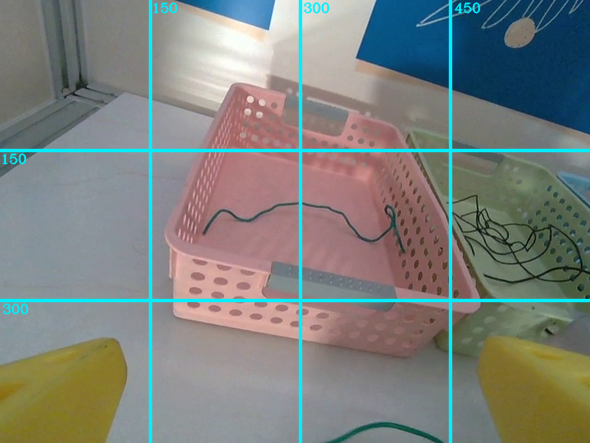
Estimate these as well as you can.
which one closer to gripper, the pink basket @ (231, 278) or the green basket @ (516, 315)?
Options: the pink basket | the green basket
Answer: the pink basket
